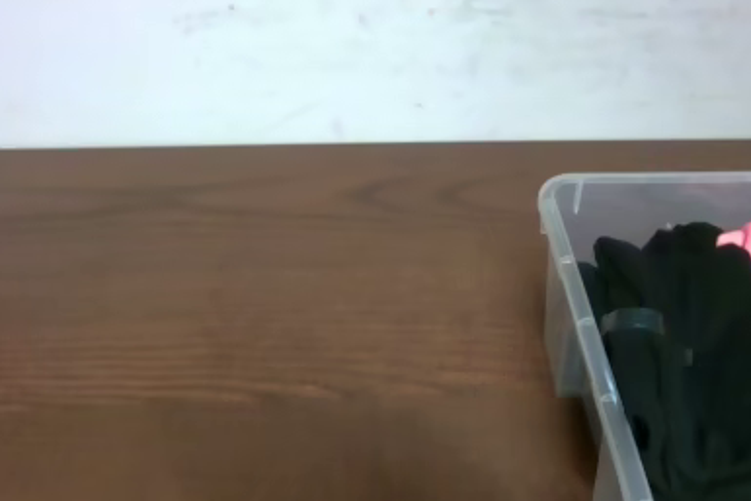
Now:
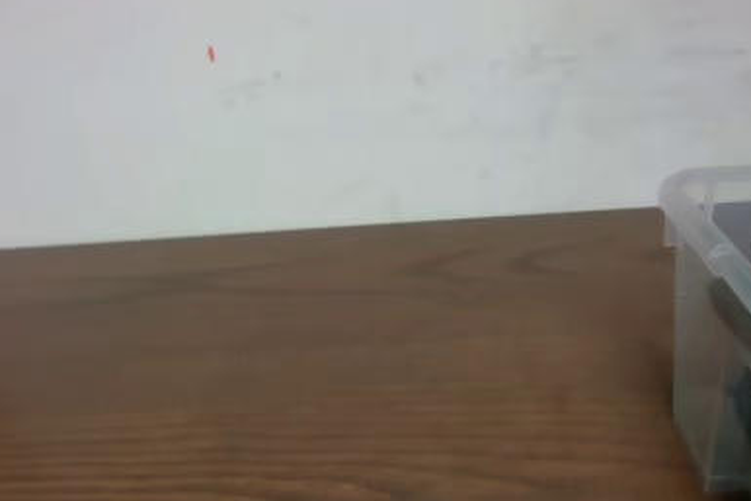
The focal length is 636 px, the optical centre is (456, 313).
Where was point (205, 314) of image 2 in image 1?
[179, 233]
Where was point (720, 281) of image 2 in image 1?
[562, 282]
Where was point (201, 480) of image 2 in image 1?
[201, 381]
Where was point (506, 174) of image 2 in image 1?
[437, 107]
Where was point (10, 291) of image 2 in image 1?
out of view
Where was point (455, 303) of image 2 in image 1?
[390, 231]
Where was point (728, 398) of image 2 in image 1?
[570, 343]
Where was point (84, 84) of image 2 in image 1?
[42, 3]
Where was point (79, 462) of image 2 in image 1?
[101, 365]
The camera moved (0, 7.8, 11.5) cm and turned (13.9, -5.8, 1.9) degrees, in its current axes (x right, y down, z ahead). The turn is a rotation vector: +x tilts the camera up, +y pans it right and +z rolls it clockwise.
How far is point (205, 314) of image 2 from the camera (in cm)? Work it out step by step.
In image 1: (179, 233)
Lens distortion: small
Corrected for the turn = (179, 233) rotated by (-13.9, 5.8, -1.9) degrees = (253, 396)
Shift in y = 396 - 314 = 82 px
Pixels from centre = 396 - 313 = 83 px
Depth = (focal length * move down - pixels from centre * move ahead) / shift = (636 * 7.8 - 83 * 11.5) / 82 = (4960.8 - 954.5) / 82 = 4006.3 / 82 = 48.9 cm
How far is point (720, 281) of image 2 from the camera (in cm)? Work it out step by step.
In image 1: (562, 282)
Lens distortion: small
Corrected for the turn = (562, 282) rotated by (-13.9, 5.8, -1.9) degrees = (634, 434)
Shift in y = 434 - 281 = 153 px
Pixels from centre = 434 - 313 = 121 px
Depth = (focal length * move down - pixels from centre * move ahead) / shift = (636 * 7.8 - 121 * 11.5) / 153 = (4960.8 - 1391.5) / 153 = 3569.3 / 153 = 23.3 cm
